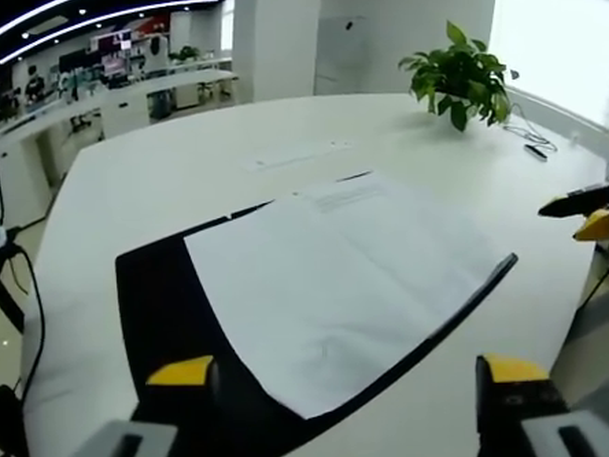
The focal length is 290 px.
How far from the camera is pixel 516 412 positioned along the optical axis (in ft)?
0.177

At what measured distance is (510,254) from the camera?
1.097 feet

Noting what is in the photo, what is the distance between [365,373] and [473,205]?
391 millimetres

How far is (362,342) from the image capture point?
251 millimetres

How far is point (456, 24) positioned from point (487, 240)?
2600 millimetres

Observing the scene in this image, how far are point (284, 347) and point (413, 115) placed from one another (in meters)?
1.027

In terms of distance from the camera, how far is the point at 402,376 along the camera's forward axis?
225mm

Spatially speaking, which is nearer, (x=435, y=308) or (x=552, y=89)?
(x=435, y=308)

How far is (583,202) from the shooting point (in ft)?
0.740

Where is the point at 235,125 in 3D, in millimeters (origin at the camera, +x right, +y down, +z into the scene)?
(-216, -307, 821)

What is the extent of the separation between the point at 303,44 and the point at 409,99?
6.285 ft

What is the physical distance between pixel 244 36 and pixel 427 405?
3.158 meters

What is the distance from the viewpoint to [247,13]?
226.5 centimetres

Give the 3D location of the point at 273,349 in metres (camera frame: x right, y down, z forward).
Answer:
(-0.031, 0.111, 0.251)

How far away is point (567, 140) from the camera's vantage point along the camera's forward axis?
3.846 feet

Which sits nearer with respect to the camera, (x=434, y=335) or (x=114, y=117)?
(x=434, y=335)

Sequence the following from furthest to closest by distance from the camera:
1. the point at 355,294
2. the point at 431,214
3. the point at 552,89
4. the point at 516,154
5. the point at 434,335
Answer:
the point at 552,89
the point at 516,154
the point at 431,214
the point at 355,294
the point at 434,335

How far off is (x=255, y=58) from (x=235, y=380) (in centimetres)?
288.9

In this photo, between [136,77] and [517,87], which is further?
[136,77]

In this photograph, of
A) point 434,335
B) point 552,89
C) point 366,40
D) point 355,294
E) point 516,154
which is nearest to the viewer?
point 434,335

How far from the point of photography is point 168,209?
17.74 inches

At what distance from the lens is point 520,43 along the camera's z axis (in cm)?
149.6

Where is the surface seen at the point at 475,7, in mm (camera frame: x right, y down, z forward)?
(1384, -1954, 1626)
